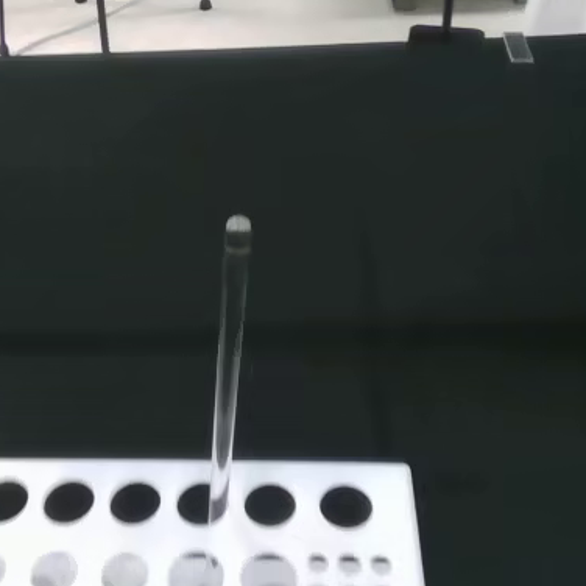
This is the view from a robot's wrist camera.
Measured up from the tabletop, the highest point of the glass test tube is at 245 mm.
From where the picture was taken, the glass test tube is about 294 mm away.
